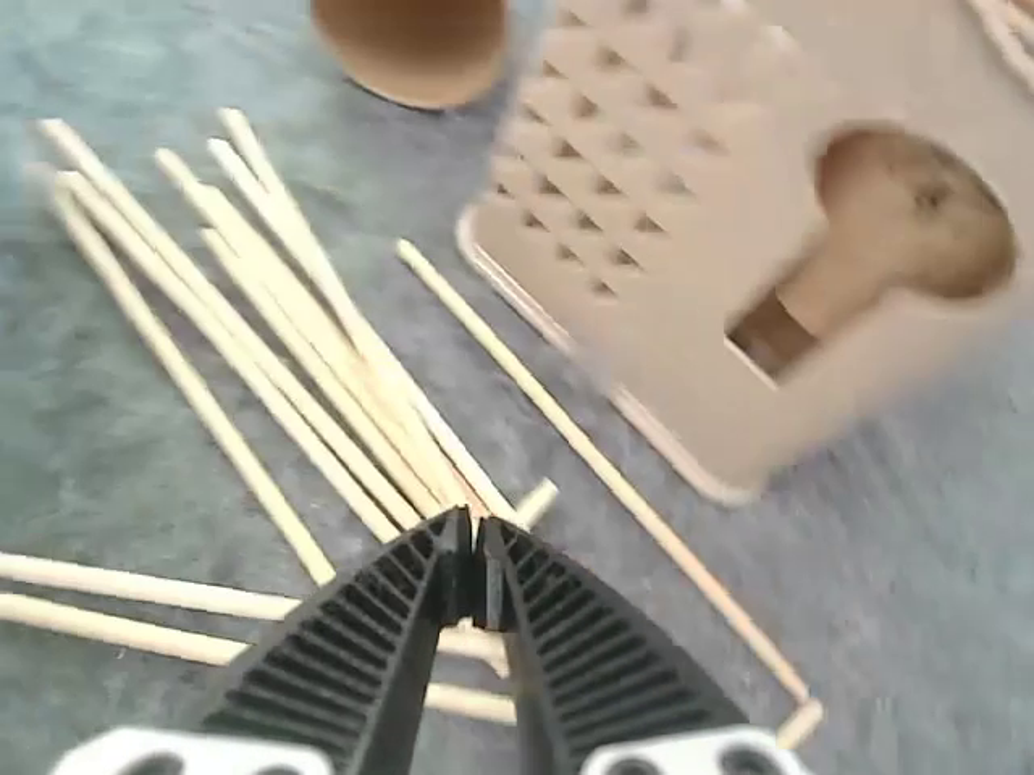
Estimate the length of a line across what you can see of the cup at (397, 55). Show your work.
True span ≈ 6.8 cm
Edges: (335, 55), (504, 55)
Span in pixels = 504 - 335 = 169 px
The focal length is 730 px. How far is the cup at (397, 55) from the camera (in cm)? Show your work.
Depth = focal length × true span / span in pixels = 730 × 6.8 / 169 = 29.4 cm
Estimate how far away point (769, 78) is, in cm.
16.5
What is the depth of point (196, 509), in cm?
19.4
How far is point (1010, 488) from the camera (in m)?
0.305
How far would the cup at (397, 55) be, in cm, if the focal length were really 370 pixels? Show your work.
Depth = focal length × true span / span in pixels = 370 × 6.8 / 169 = 14.9 cm
